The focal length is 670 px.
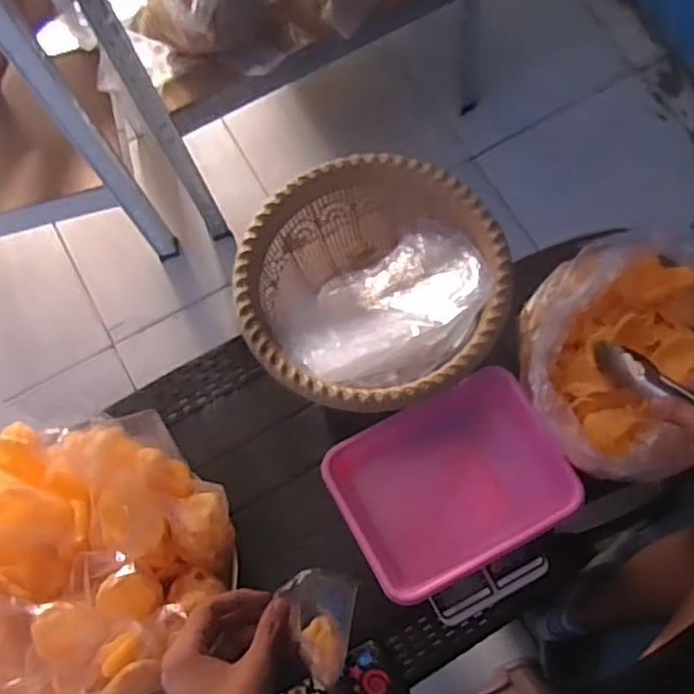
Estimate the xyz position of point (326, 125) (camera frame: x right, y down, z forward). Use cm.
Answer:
(-3.1, -44.8, 159.4)

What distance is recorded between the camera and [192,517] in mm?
637

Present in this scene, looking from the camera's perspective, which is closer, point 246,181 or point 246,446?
point 246,446

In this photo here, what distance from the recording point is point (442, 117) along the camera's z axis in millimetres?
1548

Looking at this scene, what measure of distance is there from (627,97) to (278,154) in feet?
2.524

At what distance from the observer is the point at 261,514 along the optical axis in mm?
763

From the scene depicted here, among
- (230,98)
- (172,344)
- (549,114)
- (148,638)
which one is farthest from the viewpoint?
(549,114)

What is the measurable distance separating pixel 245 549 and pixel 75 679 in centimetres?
21.4

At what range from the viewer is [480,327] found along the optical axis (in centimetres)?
68.3

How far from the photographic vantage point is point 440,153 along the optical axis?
5.137 ft

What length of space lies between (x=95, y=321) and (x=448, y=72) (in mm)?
881

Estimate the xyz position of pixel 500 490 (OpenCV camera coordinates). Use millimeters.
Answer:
(162, 153, 679)

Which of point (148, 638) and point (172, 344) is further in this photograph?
point (172, 344)

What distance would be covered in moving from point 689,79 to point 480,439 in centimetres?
119.7

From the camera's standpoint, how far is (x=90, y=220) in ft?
5.065

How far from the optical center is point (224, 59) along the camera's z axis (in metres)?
1.227

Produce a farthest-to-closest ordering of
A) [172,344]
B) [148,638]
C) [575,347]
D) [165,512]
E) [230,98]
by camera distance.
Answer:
[172,344] > [230,98] > [575,347] > [165,512] > [148,638]

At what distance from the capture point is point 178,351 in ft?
4.657

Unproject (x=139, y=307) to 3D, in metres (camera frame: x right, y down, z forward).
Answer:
(-0.407, -0.059, 1.465)

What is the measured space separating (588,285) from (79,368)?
1.101m

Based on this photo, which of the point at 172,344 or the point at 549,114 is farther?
the point at 549,114

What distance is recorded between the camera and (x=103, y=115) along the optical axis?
53.11 inches

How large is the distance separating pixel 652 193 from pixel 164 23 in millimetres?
934
